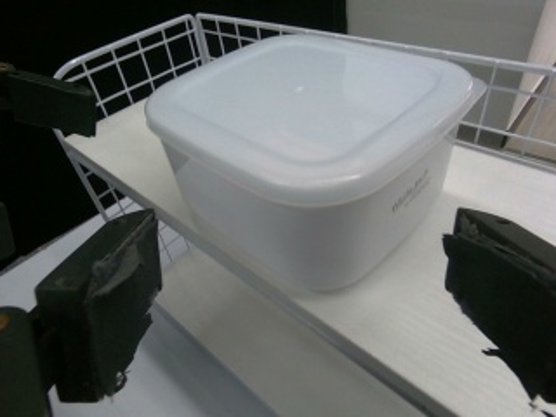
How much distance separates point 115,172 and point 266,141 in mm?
150

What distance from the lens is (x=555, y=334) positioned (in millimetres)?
63

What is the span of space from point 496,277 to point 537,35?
160.7 centimetres

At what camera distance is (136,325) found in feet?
0.278

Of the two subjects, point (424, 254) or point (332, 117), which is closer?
point (332, 117)

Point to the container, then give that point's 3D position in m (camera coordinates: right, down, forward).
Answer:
[313, 148], at (0.013, -0.021, 0.134)

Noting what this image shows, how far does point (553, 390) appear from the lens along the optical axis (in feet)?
0.214

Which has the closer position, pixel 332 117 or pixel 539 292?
pixel 539 292

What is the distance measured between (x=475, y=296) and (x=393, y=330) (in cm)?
7.0

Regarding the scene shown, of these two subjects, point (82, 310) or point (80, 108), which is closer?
point (82, 310)

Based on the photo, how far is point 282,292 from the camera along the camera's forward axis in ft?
0.542

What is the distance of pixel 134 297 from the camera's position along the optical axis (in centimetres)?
8.3

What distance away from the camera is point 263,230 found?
0.512ft

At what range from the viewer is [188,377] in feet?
1.144

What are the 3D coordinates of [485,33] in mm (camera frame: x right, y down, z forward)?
(747, -629, 1360)

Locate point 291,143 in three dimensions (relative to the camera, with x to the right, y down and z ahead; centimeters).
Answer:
(0.5, -2.4, 13.8)

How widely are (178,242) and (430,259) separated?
362 mm

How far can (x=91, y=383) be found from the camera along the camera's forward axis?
0.226 ft
